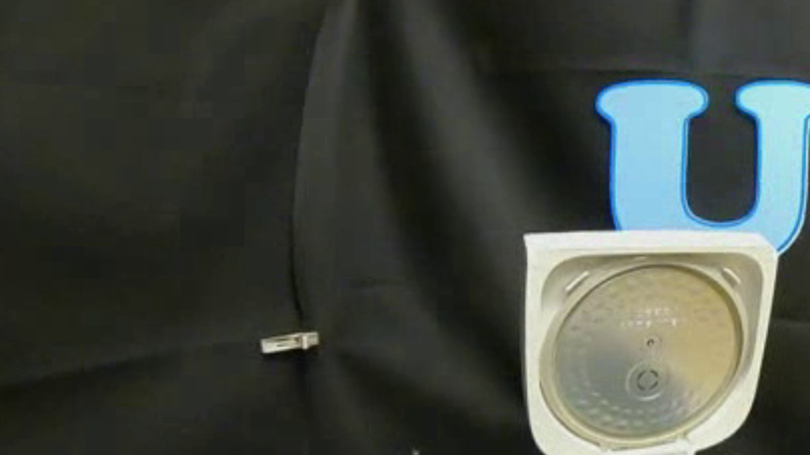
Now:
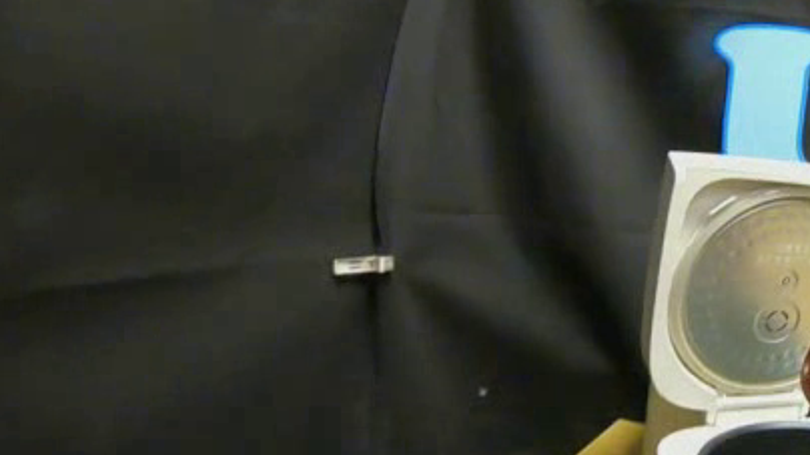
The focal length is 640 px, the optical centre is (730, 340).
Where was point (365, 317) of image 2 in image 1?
[297, 391]
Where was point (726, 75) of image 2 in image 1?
[609, 134]
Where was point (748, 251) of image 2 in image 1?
[610, 319]
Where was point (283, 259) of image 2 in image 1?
[217, 342]
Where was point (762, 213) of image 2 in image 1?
[618, 284]
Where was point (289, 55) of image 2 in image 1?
[203, 145]
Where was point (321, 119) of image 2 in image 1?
[238, 203]
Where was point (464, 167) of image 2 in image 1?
[374, 239]
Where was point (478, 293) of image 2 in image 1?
[399, 359]
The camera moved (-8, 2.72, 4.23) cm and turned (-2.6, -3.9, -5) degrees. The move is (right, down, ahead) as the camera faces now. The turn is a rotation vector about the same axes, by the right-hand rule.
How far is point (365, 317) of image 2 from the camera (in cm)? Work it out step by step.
In image 1: (297, 391)
Lens distortion: too large to triangulate
Depth by eye ≈ 87.0 cm
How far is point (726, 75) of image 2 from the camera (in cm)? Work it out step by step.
In image 1: (609, 134)
Lens distortion: too large to triangulate
Depth by eye ≈ 82.3 cm
